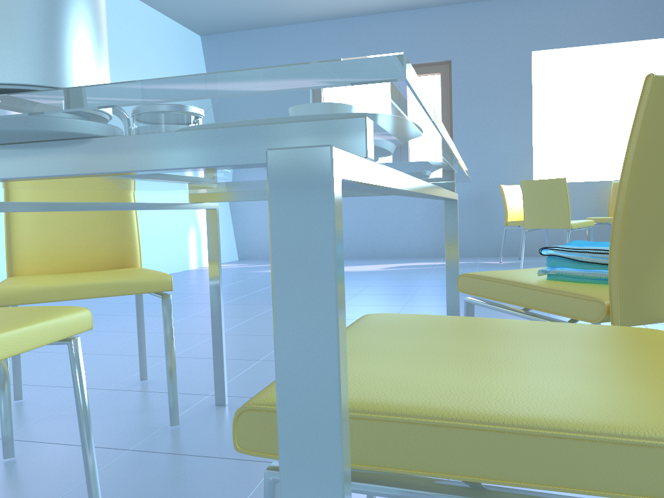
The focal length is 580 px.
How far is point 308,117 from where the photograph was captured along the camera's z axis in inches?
13.0

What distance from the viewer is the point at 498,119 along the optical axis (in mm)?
5636

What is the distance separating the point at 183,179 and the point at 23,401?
1.19 metres

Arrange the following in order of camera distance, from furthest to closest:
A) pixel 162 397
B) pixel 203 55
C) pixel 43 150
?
pixel 203 55 → pixel 162 397 → pixel 43 150

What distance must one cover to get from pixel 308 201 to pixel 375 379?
0.85 ft

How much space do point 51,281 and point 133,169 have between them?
1125mm

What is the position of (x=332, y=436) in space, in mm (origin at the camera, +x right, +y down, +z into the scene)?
(0, 87, 266)

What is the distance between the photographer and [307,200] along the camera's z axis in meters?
0.26

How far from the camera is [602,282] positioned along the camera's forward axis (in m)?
1.02

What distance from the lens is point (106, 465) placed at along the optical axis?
1220 mm

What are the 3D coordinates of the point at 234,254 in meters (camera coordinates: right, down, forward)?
(-1.08, 0.06, 6.39)

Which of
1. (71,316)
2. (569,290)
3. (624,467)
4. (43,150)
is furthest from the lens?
(569,290)

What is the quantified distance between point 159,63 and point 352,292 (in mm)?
3225

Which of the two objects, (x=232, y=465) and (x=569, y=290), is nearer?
(x=569, y=290)

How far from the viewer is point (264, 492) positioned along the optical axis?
439mm

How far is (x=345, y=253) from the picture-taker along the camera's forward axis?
6.14m

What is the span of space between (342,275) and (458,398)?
0.21m

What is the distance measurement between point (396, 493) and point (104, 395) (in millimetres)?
1505

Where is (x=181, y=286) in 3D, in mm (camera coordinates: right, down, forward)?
(-1111, 276, 4255)

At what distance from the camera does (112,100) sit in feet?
0.92

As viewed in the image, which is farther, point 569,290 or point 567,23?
point 567,23

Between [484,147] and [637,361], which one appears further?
[484,147]

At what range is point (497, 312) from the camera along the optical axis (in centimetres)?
281
